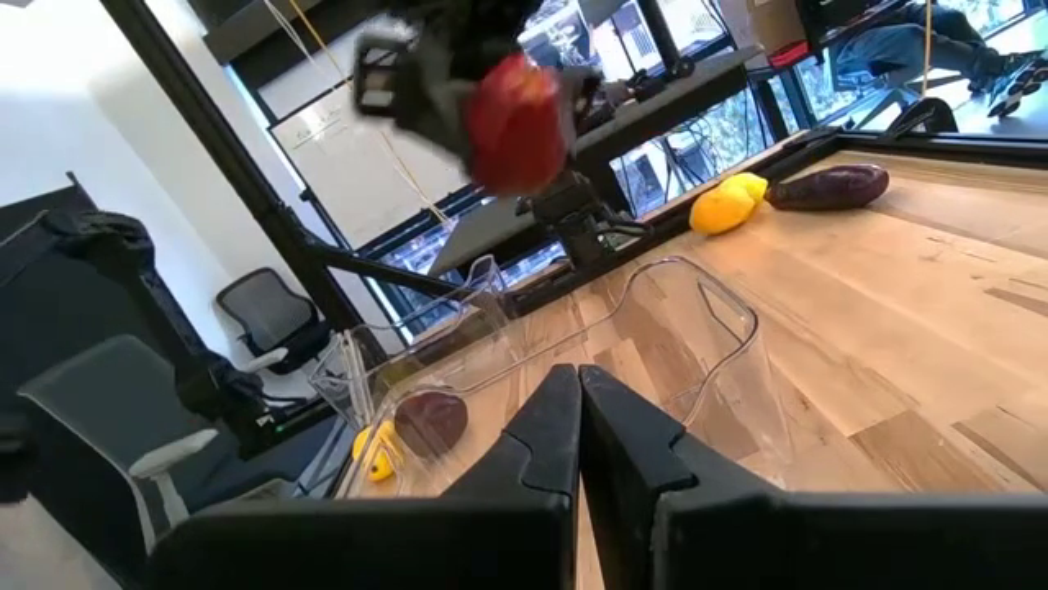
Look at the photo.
- Would you say the lemon near (726, 205) is wider than 10 cm? (Y/N)
- N
- Is the dark red round fruit near (431, 417) small enough across to fit a 12 cm opening? (Y/N)
- Y
- Width across the eggplant near (842, 187), please. Give it in cm.
- 4.6 cm
- Estimate the true distance between the eggplant near (842, 187) and the lemon near (726, 205). Give it in cm.
- 13.6 cm
- Given the eggplant near (842, 187) and the lemon near (726, 205), return the one farther from the camera.
- the lemon
- So how far away from us is the dark red round fruit near (431, 417) in this picture (cm)?
- 53.5 cm
